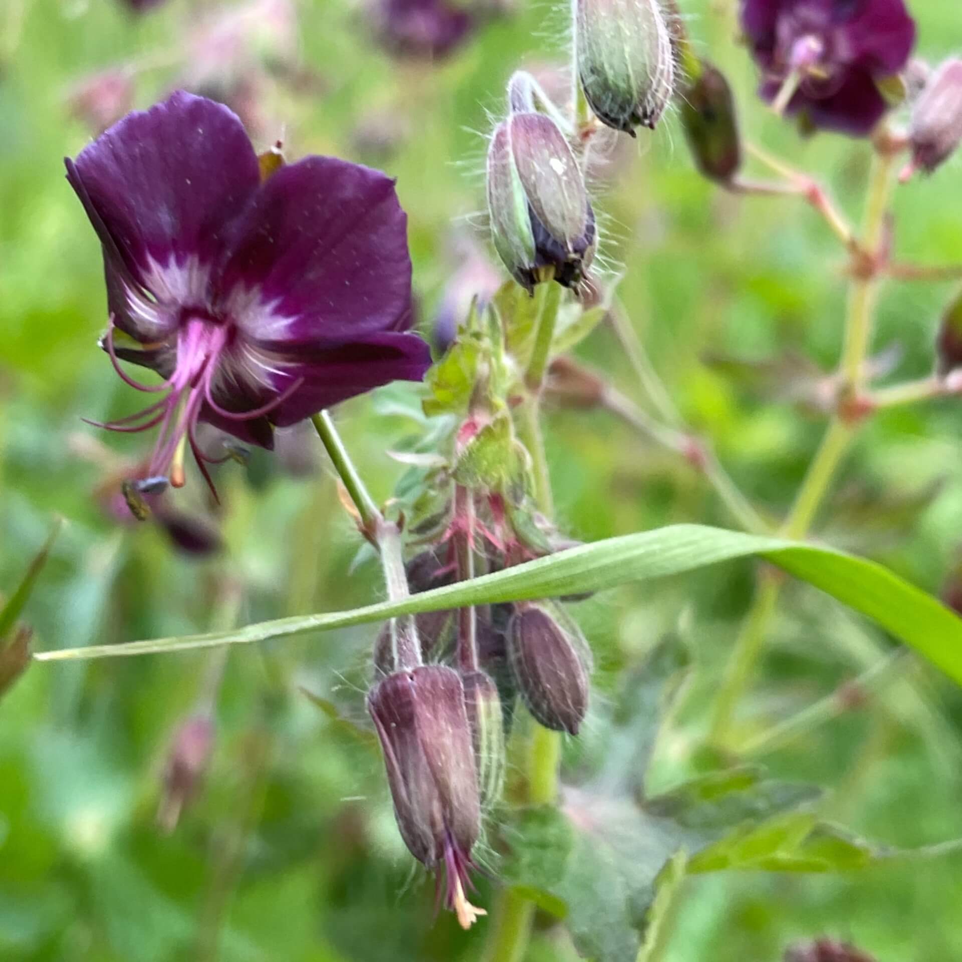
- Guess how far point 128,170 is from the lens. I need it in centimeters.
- 11.3 centimeters
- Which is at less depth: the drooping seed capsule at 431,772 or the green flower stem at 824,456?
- the drooping seed capsule
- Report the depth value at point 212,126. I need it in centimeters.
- 11.2 centimeters
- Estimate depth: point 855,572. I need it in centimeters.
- 12.1 centimeters
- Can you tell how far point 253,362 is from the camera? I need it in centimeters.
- 12.3 centimeters
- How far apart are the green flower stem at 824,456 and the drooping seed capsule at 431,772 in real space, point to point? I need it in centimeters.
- 7.1 centimeters
